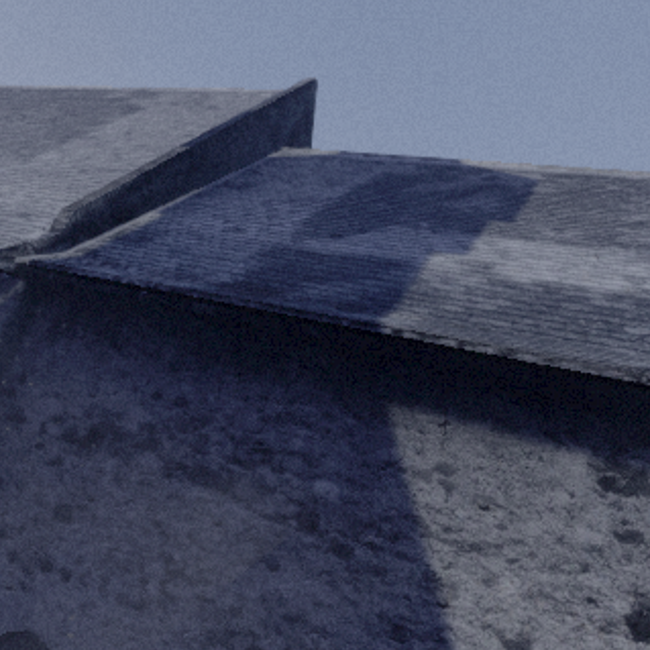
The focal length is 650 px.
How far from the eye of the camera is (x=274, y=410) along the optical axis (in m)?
5.51

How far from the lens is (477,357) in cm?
522

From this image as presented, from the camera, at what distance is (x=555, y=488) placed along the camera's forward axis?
188 inches

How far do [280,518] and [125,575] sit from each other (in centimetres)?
138

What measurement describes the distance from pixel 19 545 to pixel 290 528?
251cm

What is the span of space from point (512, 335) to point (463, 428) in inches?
31.9

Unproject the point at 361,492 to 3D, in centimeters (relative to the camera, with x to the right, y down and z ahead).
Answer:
(25, 127, 507)

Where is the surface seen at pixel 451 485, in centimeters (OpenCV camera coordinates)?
(89, 117, 494)

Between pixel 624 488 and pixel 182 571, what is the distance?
10.8 ft

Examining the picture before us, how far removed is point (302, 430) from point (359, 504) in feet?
2.44

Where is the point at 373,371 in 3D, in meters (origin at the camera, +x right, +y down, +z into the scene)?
(0.37, 0.38, 5.45)

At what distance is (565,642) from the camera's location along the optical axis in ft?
14.4

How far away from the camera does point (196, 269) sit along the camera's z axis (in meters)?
6.42

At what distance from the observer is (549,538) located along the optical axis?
466 cm

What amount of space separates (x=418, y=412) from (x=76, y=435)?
3.12 metres

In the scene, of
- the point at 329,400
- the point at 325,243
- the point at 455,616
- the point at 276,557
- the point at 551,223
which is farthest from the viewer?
the point at 551,223

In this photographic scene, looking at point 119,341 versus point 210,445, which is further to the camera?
point 119,341

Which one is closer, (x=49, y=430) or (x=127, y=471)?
(x=127, y=471)

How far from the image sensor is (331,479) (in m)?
5.16

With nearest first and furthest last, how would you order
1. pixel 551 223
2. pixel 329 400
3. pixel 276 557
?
pixel 276 557
pixel 329 400
pixel 551 223

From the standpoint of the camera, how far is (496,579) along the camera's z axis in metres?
4.63

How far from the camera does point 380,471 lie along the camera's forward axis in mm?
5103

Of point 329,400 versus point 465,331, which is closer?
point 465,331
